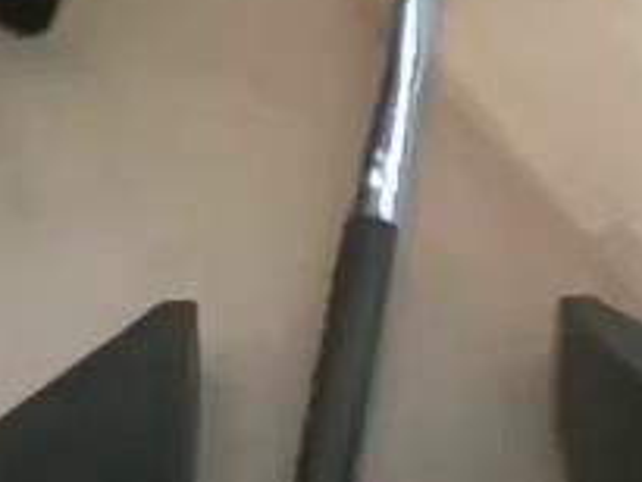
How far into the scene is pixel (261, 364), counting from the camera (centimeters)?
10.4 centimeters.
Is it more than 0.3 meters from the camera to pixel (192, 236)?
No.
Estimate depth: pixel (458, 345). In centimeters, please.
10.4 centimeters.
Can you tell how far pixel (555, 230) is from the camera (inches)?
4.3 inches.
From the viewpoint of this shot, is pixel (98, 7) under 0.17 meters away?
Yes.
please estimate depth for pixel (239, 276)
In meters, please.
0.109 meters.
